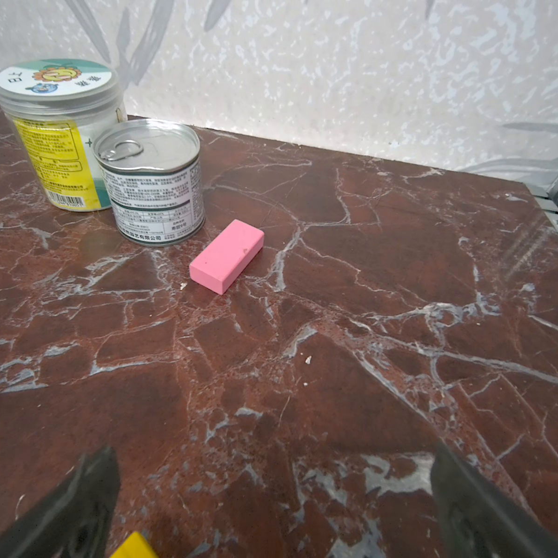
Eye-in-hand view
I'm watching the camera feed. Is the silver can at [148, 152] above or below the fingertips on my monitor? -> The silver can at [148, 152] appears above the fingertips in the image.
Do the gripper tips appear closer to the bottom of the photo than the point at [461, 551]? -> No.
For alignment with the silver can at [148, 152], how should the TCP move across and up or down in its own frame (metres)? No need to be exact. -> Shift 0.09 m left and 0.06 m up.
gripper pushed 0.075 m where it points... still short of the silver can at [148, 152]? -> Yes.
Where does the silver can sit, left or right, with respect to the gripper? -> Left, that's it.
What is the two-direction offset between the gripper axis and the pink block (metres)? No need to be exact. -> Approximately 0.03 m left and 0.00 m up.
